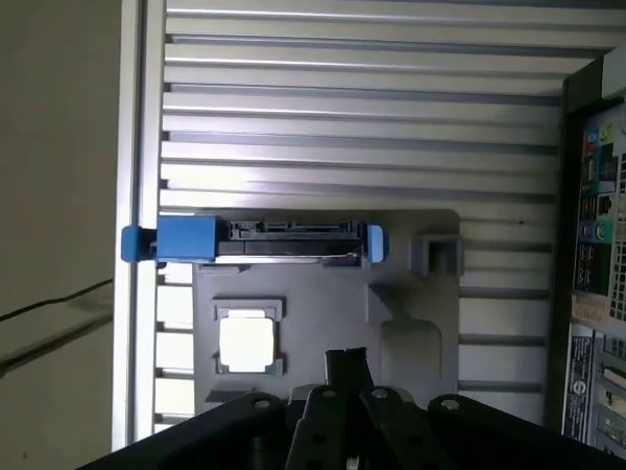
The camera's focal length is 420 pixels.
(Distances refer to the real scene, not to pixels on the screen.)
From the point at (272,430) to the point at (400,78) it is 313 mm.
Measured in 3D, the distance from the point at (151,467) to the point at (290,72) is 324 mm.
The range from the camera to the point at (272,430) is 105 mm.
